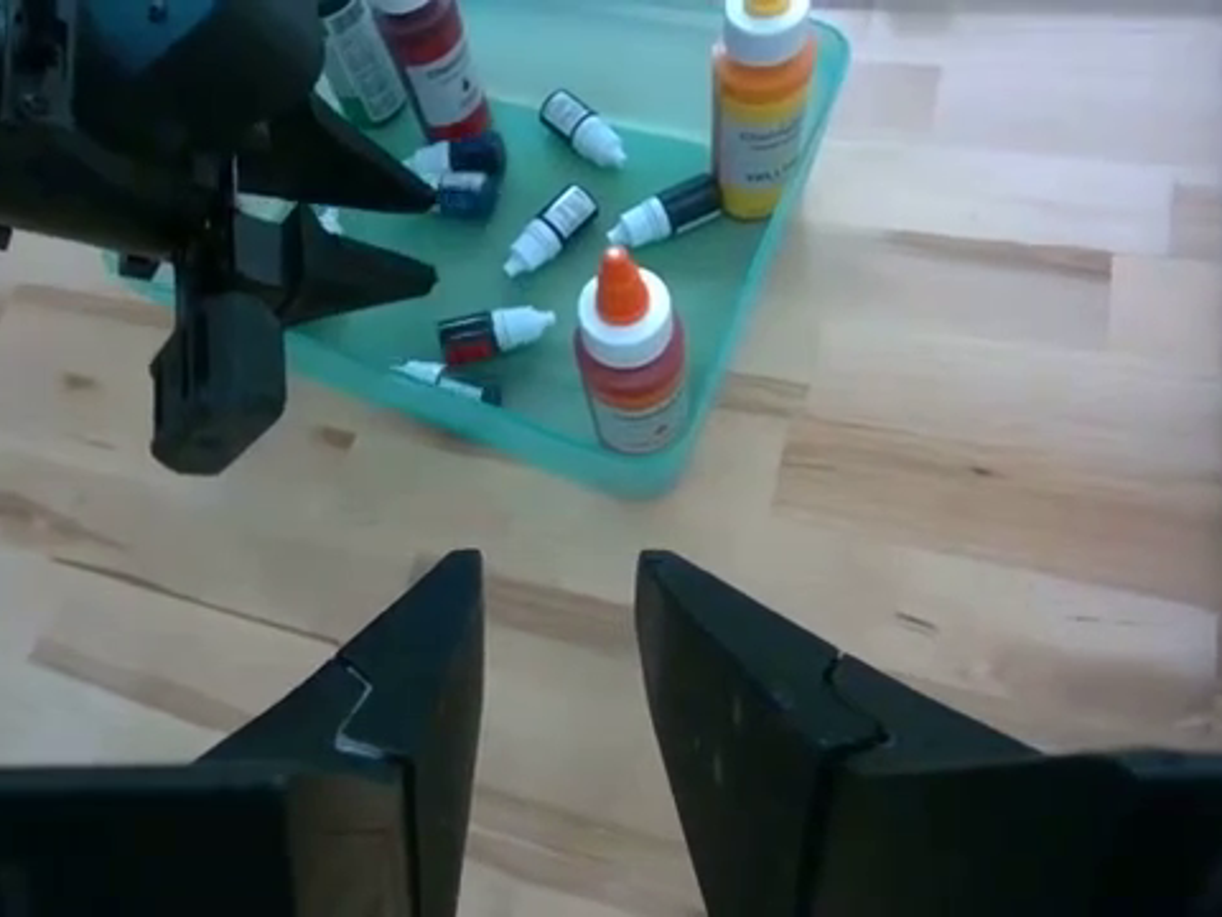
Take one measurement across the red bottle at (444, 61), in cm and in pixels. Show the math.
Physical span ≈ 3.0 cm
Edge pixels: (404, 74), (470, 54)
Span in pixels = √((470 - 404)² + (74 - 54)²) = 69 px
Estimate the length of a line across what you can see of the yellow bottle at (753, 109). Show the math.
Physical span ≈ 3.2 cm
Edge pixels: (714, 109), (805, 109)
Span in pixels = 805 - 714 = 91 px
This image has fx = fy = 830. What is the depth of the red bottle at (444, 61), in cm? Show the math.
Distance from the camera = focal length × physical span / span in pixels = 830 × 3.0 / 69 = 36.1 cm
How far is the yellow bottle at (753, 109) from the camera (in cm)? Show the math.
Distance from the camera = focal length × physical span / span in pixels = 830 × 3.2 / 91 = 29.2 cm
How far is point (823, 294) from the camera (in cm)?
33.2
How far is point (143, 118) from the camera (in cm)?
21.1
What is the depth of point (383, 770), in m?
0.056
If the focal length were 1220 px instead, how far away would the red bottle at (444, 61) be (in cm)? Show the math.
Distance from the camera = focal length × physical span / span in pixels = 1220 × 3.0 / 69 = 53.0 cm
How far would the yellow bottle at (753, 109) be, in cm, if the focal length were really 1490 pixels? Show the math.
Distance from the camera = focal length × physical span / span in pixels = 1490 × 3.2 / 91 = 52.4 cm
